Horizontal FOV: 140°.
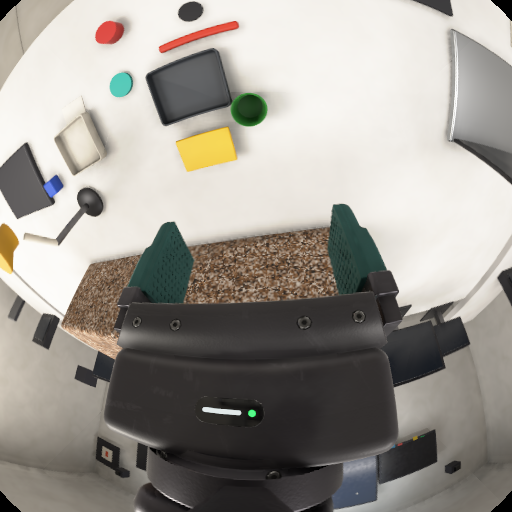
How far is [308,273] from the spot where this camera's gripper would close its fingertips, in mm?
338

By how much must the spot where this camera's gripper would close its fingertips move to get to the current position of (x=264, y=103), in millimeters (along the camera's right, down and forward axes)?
(15, -236, 149)

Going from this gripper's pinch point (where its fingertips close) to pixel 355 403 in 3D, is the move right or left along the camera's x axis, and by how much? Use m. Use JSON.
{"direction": "right", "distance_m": 0.027}

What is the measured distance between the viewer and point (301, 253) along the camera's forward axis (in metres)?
0.488

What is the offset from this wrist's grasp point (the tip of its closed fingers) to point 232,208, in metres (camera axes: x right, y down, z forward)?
(-0.057, -0.104, 0.375)

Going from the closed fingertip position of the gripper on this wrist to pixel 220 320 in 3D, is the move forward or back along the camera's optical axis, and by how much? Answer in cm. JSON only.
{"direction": "back", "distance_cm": 6.5}

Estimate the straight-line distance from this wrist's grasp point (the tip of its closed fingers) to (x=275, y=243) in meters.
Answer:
0.400

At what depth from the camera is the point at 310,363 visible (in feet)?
0.170

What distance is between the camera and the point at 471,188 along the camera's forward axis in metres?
0.386

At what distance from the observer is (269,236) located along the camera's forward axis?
550 mm

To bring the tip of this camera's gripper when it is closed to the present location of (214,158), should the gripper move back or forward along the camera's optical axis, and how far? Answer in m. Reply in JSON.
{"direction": "forward", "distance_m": 0.244}

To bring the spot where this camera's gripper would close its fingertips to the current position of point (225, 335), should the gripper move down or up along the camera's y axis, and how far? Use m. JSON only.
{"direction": "down", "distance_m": 0.038}

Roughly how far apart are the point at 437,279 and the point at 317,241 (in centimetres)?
77.0

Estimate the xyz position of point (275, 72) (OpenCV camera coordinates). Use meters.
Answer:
(0.035, -0.330, 0.274)

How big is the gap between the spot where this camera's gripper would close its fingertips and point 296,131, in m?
0.340

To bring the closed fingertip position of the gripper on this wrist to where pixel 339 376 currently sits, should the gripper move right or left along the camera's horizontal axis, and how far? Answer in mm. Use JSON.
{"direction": "right", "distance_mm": 23}

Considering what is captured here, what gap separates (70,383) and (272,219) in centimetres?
424.0

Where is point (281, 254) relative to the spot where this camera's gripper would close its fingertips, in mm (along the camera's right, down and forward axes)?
(62, 10, 368)

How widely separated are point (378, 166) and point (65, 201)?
35.30 inches

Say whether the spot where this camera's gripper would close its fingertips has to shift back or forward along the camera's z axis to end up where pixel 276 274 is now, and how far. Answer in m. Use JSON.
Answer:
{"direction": "forward", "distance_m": 0.330}
